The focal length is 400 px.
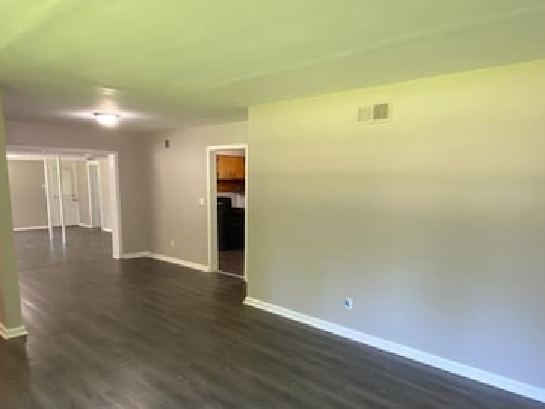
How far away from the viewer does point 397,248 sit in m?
3.52

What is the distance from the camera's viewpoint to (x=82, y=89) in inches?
148

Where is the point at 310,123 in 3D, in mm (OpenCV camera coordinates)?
(367, -786, 4138)

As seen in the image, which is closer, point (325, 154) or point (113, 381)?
point (113, 381)

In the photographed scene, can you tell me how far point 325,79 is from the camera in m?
3.35

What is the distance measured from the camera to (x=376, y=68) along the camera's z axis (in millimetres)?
3028

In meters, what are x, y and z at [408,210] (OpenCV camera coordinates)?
(1.15, 0.07, 3.46)

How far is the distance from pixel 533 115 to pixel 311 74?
156 centimetres

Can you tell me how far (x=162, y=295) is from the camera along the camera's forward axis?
17.1 ft

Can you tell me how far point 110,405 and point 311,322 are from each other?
2218 millimetres

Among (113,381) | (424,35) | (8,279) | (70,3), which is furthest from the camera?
(8,279)

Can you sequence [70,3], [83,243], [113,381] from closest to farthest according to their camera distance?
[70,3], [113,381], [83,243]

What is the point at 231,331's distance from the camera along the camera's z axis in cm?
402

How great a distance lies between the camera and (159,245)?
7.58m

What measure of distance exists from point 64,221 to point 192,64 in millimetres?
10369

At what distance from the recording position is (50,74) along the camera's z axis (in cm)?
321

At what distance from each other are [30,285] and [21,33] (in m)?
4.35

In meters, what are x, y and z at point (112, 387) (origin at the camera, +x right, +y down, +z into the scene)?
(-1.22, 1.40, 2.86)

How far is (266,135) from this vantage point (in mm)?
4534

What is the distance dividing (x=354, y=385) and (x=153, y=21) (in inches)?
109

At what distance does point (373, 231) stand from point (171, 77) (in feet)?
7.14

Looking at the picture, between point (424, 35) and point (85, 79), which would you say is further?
point (85, 79)

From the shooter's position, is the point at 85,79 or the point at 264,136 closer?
the point at 85,79
